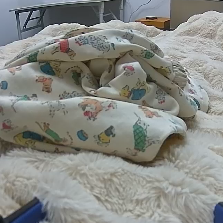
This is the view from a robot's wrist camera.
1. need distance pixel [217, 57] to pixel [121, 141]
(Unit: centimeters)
50.1 cm.
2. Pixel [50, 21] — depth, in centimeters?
230.4 cm.
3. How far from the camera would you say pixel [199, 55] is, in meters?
0.563 m.
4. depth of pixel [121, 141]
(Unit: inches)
7.0 in.
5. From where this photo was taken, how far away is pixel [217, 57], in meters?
0.584 m.
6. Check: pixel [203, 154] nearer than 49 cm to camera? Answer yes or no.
Yes.
